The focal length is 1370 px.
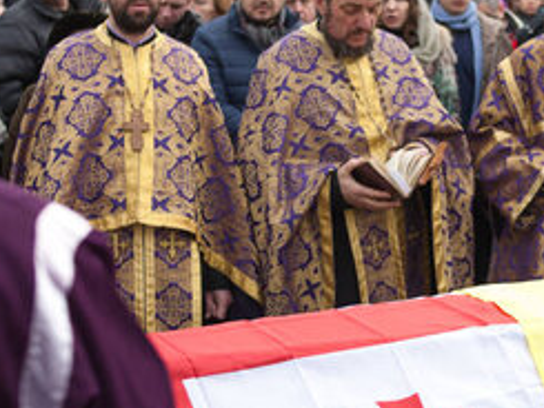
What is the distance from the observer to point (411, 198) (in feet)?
17.3

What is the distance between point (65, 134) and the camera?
4.89 metres

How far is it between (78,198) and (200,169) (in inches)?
18.0

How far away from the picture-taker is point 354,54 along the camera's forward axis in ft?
17.1

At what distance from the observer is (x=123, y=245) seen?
191 inches

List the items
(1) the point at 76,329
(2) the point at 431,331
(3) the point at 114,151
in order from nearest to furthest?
(1) the point at 76,329
(2) the point at 431,331
(3) the point at 114,151

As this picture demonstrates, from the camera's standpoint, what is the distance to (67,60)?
5019 mm

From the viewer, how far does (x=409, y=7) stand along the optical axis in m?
6.45

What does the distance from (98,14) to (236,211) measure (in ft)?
3.72

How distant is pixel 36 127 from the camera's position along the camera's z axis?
16.4 feet

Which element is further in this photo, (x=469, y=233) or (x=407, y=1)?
(x=407, y=1)

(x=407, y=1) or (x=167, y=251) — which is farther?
(x=407, y=1)

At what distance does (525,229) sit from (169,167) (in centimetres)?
142

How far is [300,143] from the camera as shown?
5.17 m

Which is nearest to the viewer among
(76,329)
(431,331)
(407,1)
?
(76,329)

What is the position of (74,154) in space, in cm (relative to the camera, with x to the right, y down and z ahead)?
(-68, -17, 486)

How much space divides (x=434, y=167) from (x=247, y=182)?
2.40 ft

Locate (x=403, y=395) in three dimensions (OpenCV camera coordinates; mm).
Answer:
(335, 492, 3498)

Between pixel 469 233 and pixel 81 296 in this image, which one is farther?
pixel 469 233

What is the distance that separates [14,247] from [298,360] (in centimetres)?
191

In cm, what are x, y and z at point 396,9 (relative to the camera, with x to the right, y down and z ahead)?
(58, -91, 640)

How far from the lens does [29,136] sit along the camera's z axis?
502cm

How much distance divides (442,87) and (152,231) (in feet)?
6.51
